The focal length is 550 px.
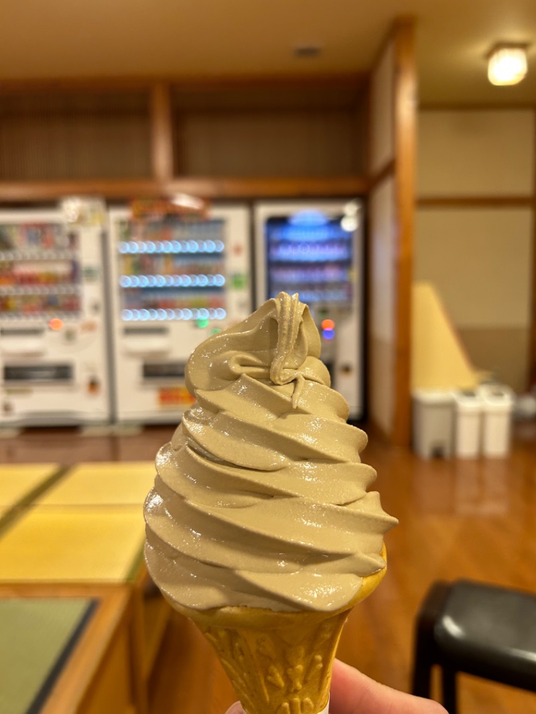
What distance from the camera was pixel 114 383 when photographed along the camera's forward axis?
20.1ft

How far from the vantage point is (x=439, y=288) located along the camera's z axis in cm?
716

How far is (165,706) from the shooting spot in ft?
6.58

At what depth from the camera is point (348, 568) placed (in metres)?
0.86

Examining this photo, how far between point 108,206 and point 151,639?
5072mm

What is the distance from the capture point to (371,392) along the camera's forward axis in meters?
6.11

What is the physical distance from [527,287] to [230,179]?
4100mm

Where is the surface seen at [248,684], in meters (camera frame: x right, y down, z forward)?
(-0.03, 0.58, 0.98)

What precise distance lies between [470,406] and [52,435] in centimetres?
416

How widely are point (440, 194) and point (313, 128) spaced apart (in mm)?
1808

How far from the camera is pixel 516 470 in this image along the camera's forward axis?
4.46 m

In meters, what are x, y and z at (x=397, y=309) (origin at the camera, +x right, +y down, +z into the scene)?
(1.16, -0.42, 4.94)

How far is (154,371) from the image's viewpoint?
6.09 meters

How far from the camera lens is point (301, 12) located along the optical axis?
4496 mm

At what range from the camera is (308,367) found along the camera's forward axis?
1041 mm

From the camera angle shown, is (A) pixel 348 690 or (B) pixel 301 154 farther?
(B) pixel 301 154

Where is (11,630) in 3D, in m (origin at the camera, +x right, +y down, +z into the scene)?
(-0.72, 0.77, 1.55)

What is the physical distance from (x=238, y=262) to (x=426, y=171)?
280cm

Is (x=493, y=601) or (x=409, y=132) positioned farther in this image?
(x=409, y=132)

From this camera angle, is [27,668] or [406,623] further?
[406,623]

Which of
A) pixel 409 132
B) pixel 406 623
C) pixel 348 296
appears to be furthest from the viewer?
pixel 348 296

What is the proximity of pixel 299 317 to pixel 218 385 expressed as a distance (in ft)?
0.64

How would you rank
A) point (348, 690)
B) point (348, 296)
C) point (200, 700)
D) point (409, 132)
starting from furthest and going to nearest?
point (348, 296) → point (409, 132) → point (200, 700) → point (348, 690)
